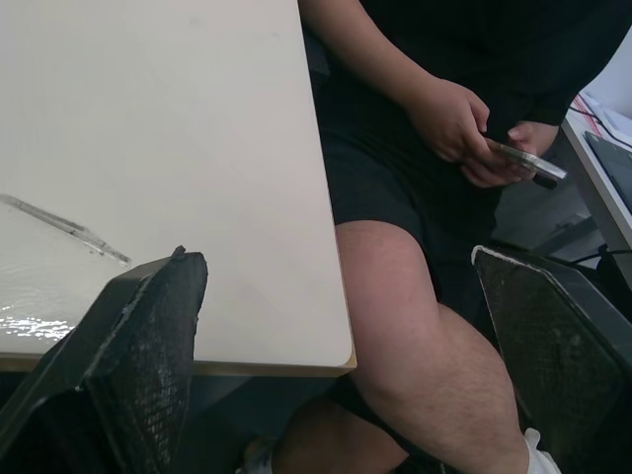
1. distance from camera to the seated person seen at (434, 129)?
about 54.0 centimeters
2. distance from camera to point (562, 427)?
about 6.9 centimeters
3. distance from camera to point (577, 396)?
about 6.5 centimeters
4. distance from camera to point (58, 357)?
about 5.8 centimeters
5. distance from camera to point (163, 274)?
about 7.6 centimeters
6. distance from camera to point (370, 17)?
about 60.3 centimeters
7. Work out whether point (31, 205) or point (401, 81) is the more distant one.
point (401, 81)
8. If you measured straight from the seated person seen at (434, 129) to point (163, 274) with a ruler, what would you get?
about 52.8 centimeters
